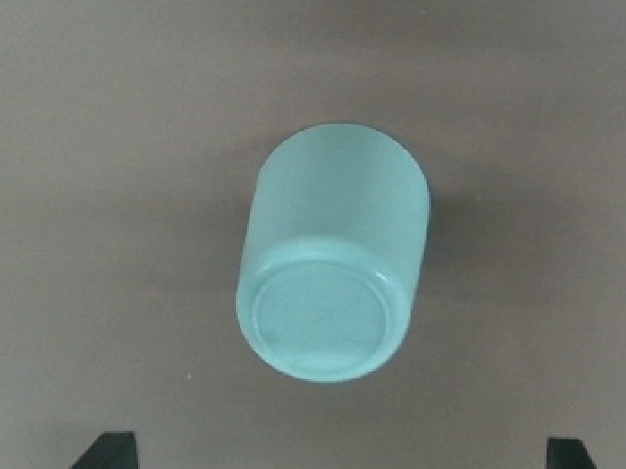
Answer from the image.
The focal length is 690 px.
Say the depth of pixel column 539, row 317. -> About 311 mm from the camera.
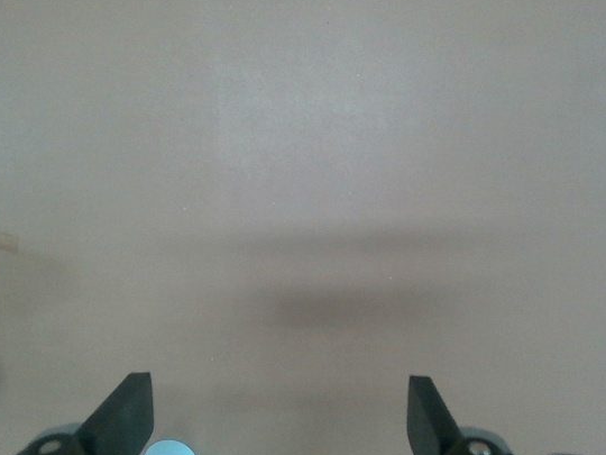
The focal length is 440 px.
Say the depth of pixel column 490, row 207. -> About 525 mm from the camera.
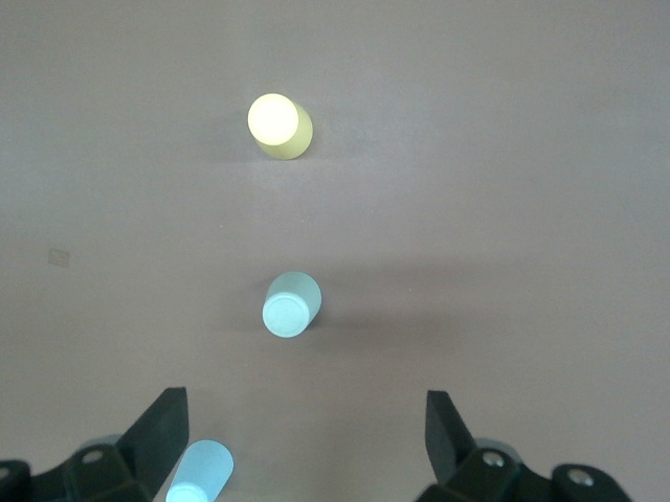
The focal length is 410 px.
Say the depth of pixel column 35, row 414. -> About 599 mm from the camera.
